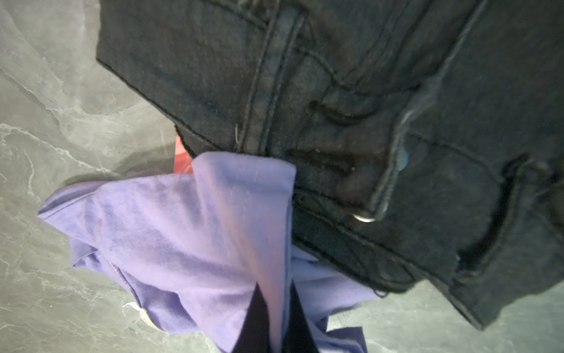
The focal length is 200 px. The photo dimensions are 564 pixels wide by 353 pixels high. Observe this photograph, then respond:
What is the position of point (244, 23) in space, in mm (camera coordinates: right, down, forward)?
(-13, -56, 81)

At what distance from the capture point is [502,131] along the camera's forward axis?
0.081m

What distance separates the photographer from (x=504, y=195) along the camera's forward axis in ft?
0.274

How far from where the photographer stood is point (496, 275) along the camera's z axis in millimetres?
85

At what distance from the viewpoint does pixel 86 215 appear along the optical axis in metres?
0.164

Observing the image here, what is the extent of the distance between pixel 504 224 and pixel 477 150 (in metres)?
0.030

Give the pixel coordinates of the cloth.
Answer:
[183,229]

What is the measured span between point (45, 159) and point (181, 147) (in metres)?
0.151

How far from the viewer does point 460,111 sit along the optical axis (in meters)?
0.083

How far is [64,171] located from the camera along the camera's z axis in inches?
7.59

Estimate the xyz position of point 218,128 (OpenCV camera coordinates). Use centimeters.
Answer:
(-2.7, -1.9, 9.5)

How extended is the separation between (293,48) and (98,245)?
19.5 centimetres

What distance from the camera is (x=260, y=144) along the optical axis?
0.085 metres

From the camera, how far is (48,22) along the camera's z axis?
186 millimetres

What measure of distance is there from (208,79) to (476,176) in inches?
4.89

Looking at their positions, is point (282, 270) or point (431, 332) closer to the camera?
point (282, 270)

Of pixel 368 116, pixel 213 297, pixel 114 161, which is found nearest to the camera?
pixel 368 116

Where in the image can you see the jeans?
(397, 91)

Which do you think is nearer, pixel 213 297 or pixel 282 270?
pixel 282 270
